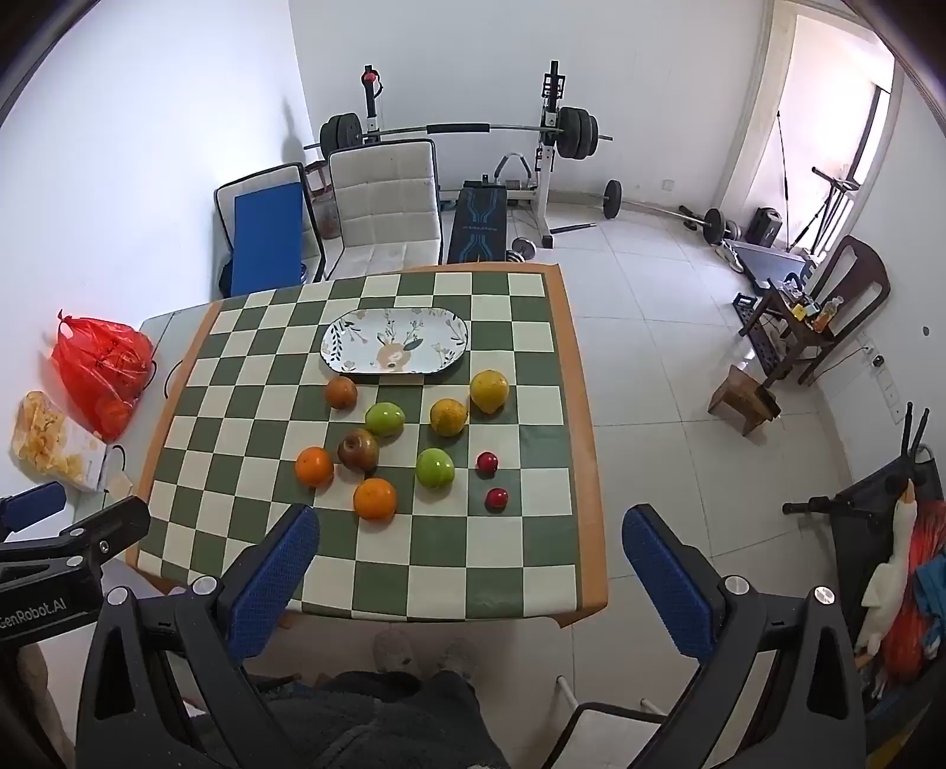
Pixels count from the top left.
1. For a product photo, which of the fruit at (488,388) or the plate at (389,340) would fit in the smaller light tent?
the fruit
2. When sorting by increasing size, is it an error if the plate at (389,340) comes earlier than the fruit at (488,388)?
yes
